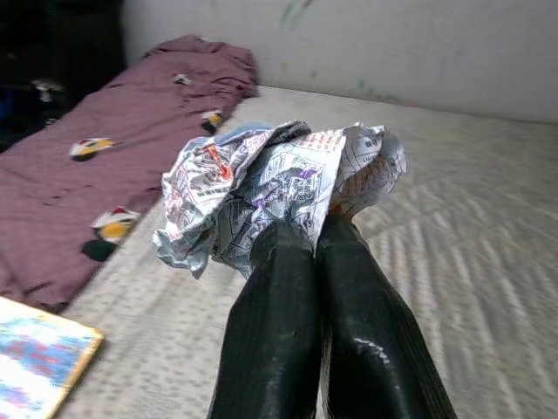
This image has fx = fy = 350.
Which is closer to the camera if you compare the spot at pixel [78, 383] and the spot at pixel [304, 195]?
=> the spot at pixel [304, 195]
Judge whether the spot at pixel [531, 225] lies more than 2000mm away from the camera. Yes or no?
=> no
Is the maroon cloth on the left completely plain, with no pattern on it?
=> No, the maroon cloth has colorful designs on it with patches of yellow, white and dark green.
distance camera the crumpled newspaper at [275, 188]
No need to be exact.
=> roughly 109mm
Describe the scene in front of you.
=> Your two black gripper fingers are holding a crumpled sheet of newspaper above a pale, patterned, wrinkled surface. A maroon cloth with colorful designs lies on the left, and part of a flat, colorful item with a yellowish edge shows in the lower left corner. A light grey wall with a few greenish marks is in the background.
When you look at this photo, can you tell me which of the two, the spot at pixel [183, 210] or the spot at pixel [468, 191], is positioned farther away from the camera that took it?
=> the spot at pixel [468, 191]
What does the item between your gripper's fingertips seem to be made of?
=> It seems to be made of crumpled printed paper, like newspaper.
